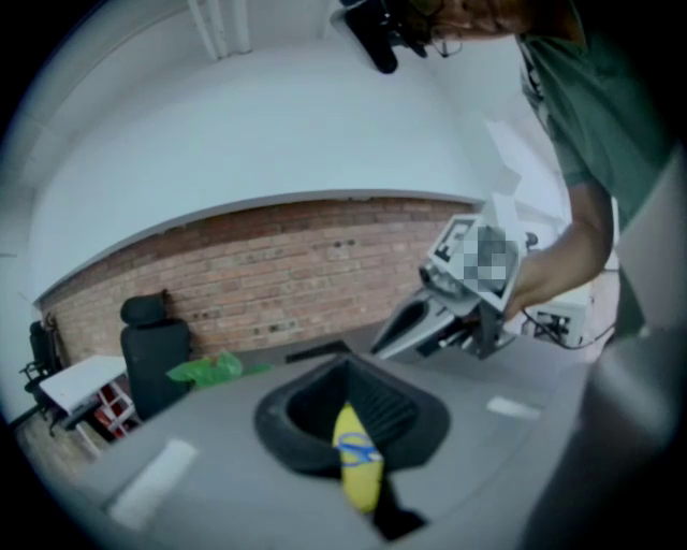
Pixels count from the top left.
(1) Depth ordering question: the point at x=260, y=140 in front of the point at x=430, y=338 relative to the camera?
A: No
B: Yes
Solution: A
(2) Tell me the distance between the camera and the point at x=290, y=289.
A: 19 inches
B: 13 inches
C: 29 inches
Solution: C
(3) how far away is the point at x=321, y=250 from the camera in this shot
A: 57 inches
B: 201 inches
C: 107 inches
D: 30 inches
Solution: D
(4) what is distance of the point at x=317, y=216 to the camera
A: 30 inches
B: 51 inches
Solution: A
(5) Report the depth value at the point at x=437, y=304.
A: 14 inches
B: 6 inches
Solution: B
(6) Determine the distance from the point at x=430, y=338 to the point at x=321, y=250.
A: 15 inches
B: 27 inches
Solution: B
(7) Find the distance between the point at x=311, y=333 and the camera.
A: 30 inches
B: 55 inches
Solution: A
